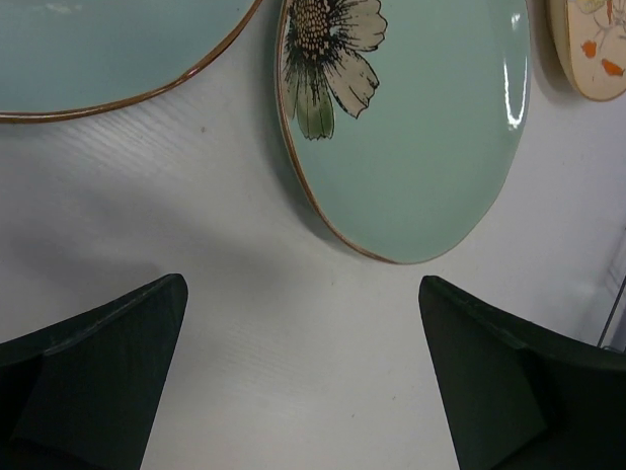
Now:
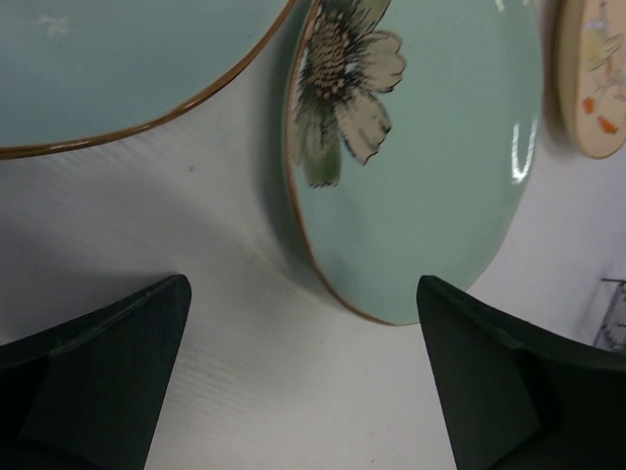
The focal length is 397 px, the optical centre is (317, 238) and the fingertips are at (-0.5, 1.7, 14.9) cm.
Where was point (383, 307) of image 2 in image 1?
[387, 246]
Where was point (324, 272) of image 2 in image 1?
[328, 218]
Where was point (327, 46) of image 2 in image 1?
[310, 12]
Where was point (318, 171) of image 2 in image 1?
[313, 125]
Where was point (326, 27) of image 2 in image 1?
out of view
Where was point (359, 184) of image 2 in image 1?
[354, 135]
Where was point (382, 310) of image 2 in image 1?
[387, 249]
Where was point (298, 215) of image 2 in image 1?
[296, 161]
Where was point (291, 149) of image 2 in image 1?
[284, 104]
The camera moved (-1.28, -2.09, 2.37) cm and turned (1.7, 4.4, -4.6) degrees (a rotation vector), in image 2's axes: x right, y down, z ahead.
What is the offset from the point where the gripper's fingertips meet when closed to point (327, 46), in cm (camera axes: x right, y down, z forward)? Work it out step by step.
In image 1: (310, 12)
Lens distortion: small
Corrected for the turn = (310, 12) rotated by (-1.7, -4.4, 4.6) degrees = (297, 26)
Disparity in x = 297 - 327 = -30 px
Pixels from centre = 297 - 317 = -20 px
Depth = (focal length × move right - pixels from centre × move ahead) / disparity = (397 × (-1.28) - (-20) × 2.37) / (-30) = (-508.16 - (-47.4)) / (-30) = -460.76 / (-30) = 15.4 cm
Right of the camera = (x - centre x) × depth / focal length = (327 - 317) × 15.4 / 397 = 0.4 cm
Down from the camera = (y - centre y) × depth / focal length = (46 - 238) × 15.4 / 397 = -7.4 cm
Offset = (right, down, depth) - fingertips = (0.4, -7.4, 15.4) - (-0.5, 1.7, 14.9) = (0.9, -9.1, 0.5) cm
Would the fingertips close on that exact spot? no
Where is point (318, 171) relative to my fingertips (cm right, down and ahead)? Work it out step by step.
In image 1: (313, 125)
Lens distortion: small
Corrected for the turn = (313, 125) rotated by (-1.7, -4.4, 4.6) degrees = (291, 136)
Disparity in y = 136 - 171 = -35 px
Pixels from centre = 136 - 238 = -102 px
Depth = (focal length × move down - pixels from centre × move ahead) / disparity = (397 × (-2.09) - (-102) × 2.37) / (-35) = (-829.73 - (-241.74)) / (-35) = -587.99 / (-35) = 16.8 cm
Right of the camera = (x - centre x) × depth / focal length = (318 - 317) × 16.8 / 397 = 0.0 cm
Down from the camera = (y - centre y) × depth / focal length = (171 - 238) × 16.8 / 397 = -2.8 cm
Offset = (right, down, depth) - fingertips = (0.0, -2.8, 16.8) - (-0.5, 1.7, 14.9) = (0.5, -4.5, 1.9) cm
Would the fingertips close on that exact spot? no
